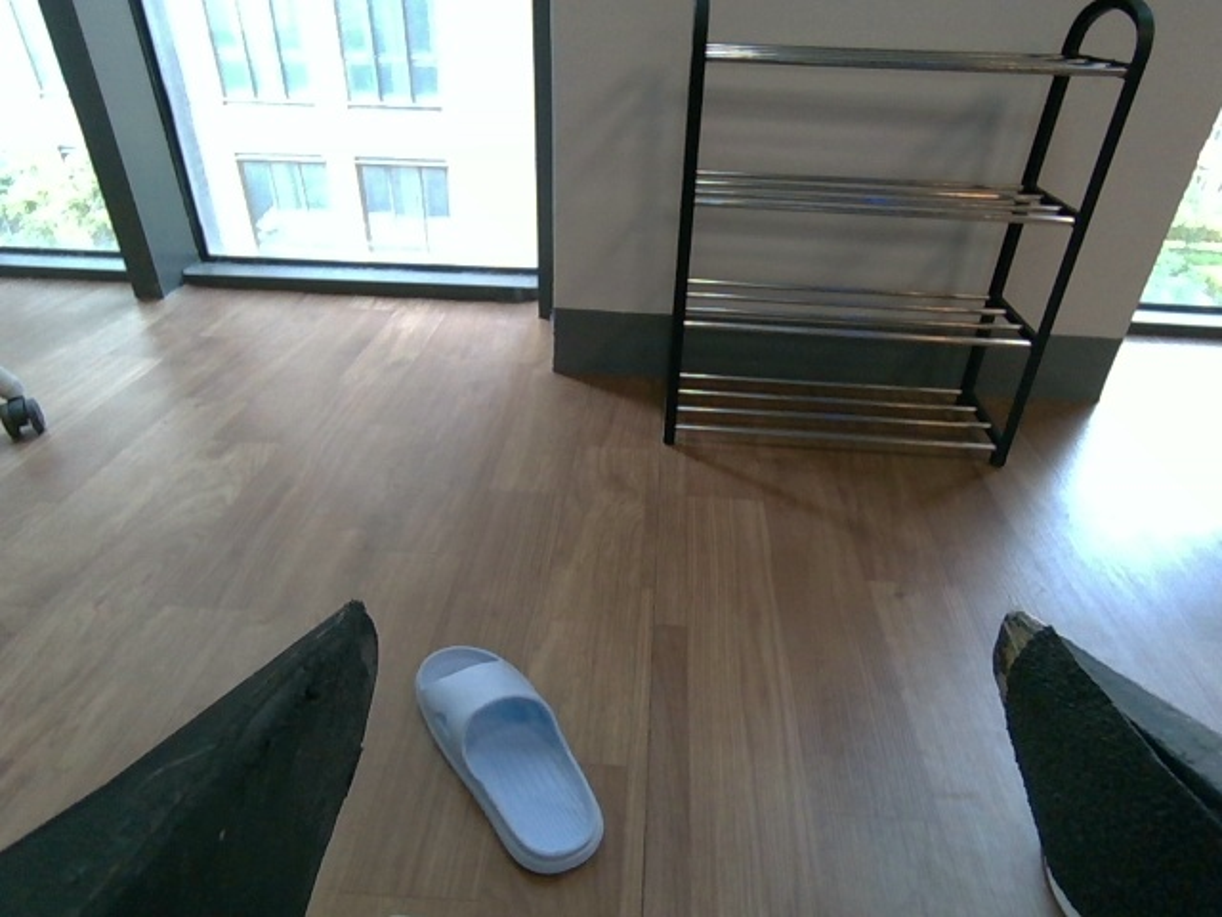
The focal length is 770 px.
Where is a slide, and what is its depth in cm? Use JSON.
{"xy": [510, 759], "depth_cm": 63.8}
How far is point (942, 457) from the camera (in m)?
1.099
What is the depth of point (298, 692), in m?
0.080
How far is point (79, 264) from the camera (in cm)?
170.6
